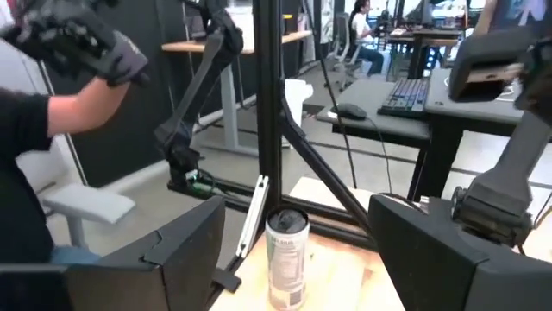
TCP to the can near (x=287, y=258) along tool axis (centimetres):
19.1
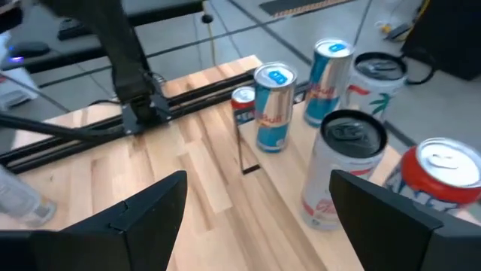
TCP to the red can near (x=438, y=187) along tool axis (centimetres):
8.2
